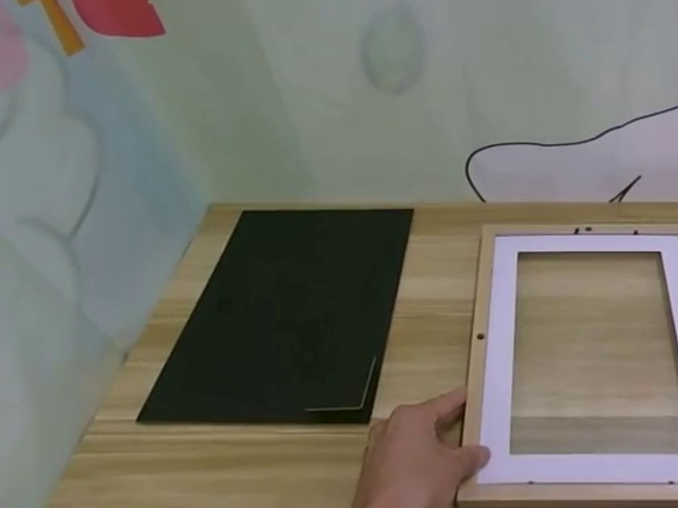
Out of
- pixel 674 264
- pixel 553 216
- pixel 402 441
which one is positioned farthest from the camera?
pixel 553 216

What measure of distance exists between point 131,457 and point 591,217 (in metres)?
0.502

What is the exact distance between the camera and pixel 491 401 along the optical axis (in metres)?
0.570

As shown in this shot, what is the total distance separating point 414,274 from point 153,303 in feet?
0.865

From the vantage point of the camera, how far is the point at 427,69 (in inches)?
25.18

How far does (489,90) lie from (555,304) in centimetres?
25.4

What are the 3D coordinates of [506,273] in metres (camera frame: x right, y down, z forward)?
(0.171, 0.025, 0.663)

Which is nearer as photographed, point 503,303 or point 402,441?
point 402,441

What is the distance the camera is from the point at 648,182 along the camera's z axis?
26.91 inches

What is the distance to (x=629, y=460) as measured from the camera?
502 millimetres

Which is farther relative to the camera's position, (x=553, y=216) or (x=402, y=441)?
(x=553, y=216)

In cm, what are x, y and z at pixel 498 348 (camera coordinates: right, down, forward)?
(14.6, 10.0, 60.1)

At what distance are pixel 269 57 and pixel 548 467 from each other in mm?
491

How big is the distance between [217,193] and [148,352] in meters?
0.221

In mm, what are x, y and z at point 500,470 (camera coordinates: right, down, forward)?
(129, 196, 527)

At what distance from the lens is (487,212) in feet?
2.422

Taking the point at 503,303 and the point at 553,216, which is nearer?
the point at 503,303

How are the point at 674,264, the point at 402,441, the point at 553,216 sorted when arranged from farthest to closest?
the point at 553,216
the point at 674,264
the point at 402,441

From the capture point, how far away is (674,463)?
491 millimetres

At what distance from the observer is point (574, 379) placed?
572 millimetres

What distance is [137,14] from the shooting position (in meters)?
0.651

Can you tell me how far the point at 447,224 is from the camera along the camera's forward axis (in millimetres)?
748

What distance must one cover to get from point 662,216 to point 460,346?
0.933 ft
